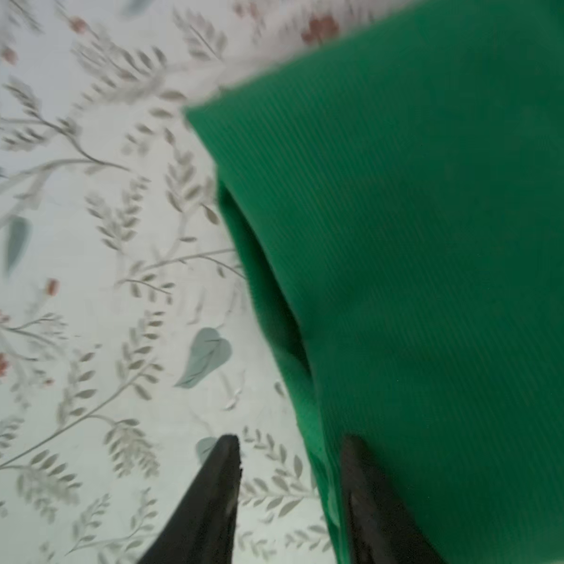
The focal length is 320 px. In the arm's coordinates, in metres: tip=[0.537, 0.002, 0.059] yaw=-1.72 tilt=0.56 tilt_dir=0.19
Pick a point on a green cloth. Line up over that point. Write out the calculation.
Green cloth: at (483, 173)
Where the gripper would land: (308, 405)
Offset right in the image ≈ 0.059 m
Offset up in the image ≈ 0.079 m
Image right, in the arm's axes = (cos(yaw), sin(yaw)) = (cos(-1.72), sin(-1.72)) = (-0.149, -0.989)
Image up, in the arm's axes = (-sin(yaw), cos(yaw)) = (0.989, -0.149)
Move = offset right · image right + offset up · image up = 0.059 · (-0.149, -0.989) + 0.079 · (0.989, -0.149) = (0.069, -0.070) m
Target = tip + move = (0.537, 0.002) + (0.069, -0.070) = (0.606, -0.068) m
Length of the move = √(0.069² + (-0.070)²) = 0.098 m
Lined up already (within 0.02 m)? 0.098 ≥ 0.02, so no
